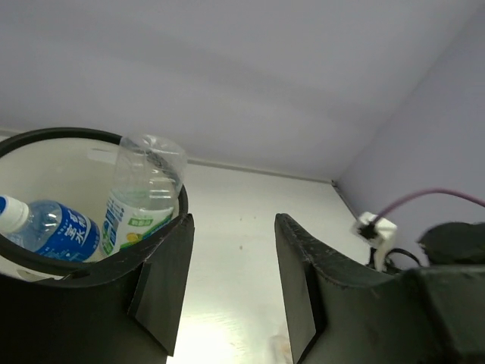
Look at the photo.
What is the 3D position of the blue-capped bottle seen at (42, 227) relative to the camera, given as x, y, z in inches with axes x right, y down, z forward?
[-8.0, 1.6, 11.6]
